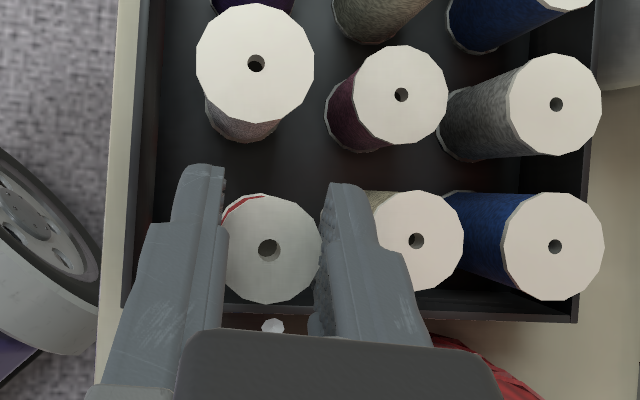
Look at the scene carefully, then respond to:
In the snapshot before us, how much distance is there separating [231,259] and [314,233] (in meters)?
0.022

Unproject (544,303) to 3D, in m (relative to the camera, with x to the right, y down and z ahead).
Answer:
(0.110, 0.051, 0.281)

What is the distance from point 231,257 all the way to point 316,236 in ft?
0.074

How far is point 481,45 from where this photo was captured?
292 mm

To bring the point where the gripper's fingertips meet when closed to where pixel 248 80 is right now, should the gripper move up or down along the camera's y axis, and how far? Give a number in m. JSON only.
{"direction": "up", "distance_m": 0.044}

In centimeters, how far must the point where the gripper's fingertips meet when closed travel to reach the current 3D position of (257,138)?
13.4

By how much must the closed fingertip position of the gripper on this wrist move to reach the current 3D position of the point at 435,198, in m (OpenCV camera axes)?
(0.055, -0.005, 0.044)

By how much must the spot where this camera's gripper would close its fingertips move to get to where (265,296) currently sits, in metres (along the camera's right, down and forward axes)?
(0.000, 0.020, -0.010)

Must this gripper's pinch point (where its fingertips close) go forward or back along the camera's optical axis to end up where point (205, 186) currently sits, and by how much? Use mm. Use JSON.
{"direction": "back", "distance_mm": 21}

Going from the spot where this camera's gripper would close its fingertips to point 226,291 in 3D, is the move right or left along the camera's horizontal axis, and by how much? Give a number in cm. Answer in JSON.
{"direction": "left", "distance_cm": 2.8}

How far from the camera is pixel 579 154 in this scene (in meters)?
0.261

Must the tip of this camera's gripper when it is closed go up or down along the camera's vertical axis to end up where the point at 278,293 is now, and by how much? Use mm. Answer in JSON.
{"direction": "down", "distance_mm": 19}

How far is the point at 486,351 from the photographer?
0.317m

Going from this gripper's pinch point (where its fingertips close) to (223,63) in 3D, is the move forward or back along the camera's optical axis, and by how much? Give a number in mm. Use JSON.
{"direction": "forward", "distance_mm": 31}

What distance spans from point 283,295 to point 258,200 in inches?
1.00

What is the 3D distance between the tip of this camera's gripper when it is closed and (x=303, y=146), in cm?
13.9

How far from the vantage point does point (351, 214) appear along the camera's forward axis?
0.456ft

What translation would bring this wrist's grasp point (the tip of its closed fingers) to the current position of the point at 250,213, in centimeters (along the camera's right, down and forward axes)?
(-0.4, -0.1, -1.1)

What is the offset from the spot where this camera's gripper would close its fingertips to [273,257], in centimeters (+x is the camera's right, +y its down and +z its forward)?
(0.1, 1.1, -0.5)

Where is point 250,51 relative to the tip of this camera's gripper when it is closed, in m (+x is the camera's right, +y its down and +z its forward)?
(-0.009, -0.054, 0.032)
